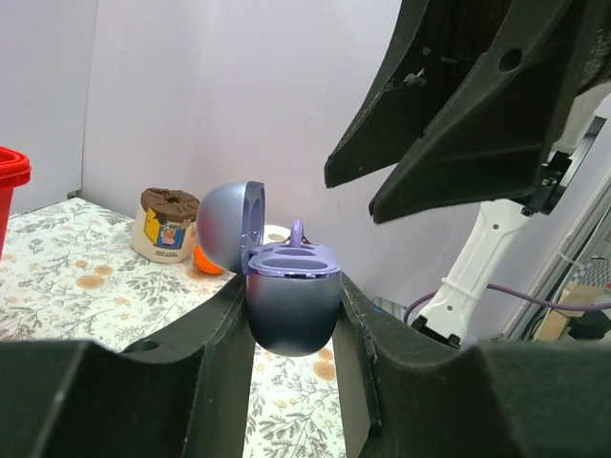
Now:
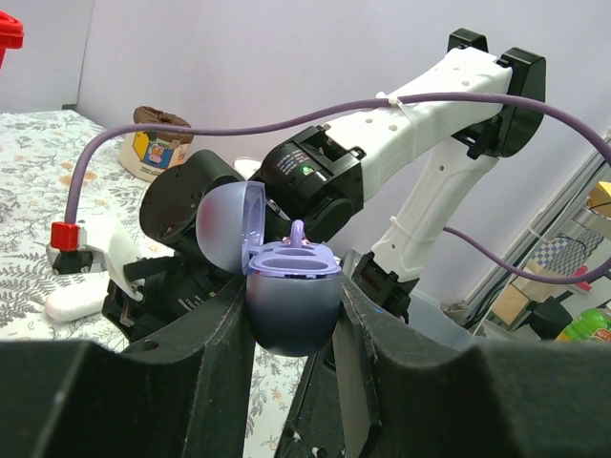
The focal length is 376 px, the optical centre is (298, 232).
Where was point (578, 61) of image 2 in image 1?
hidden
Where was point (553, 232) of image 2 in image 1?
[586, 255]
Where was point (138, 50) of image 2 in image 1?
[136, 130]
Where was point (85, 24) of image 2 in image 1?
[81, 113]
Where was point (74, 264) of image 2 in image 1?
hidden
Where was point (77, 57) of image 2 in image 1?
[77, 146]
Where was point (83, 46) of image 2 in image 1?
[81, 134]
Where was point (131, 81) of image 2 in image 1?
[132, 161]
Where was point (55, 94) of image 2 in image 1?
[60, 185]
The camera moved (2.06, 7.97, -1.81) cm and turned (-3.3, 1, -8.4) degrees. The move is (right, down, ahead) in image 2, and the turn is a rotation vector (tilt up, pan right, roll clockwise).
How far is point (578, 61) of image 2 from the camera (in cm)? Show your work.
Same point in image 1: hidden, so can't triangulate
Depth by eye ≈ 64.3 cm
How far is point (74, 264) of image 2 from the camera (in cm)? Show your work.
Same point in image 1: hidden, so can't triangulate
Depth by eye ≈ 27.2 cm
